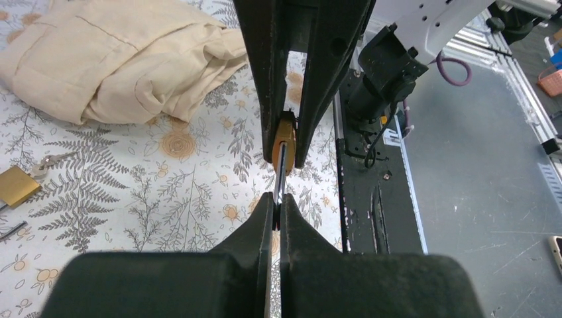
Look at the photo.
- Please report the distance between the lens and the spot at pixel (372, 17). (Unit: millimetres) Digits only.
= 684
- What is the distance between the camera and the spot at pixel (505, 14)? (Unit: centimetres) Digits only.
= 118.9
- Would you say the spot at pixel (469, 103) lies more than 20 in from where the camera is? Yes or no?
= yes
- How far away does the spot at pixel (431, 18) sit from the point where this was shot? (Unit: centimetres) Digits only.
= 35.0
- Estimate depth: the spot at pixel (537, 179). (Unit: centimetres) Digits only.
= 56.8
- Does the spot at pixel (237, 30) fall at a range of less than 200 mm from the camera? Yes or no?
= no
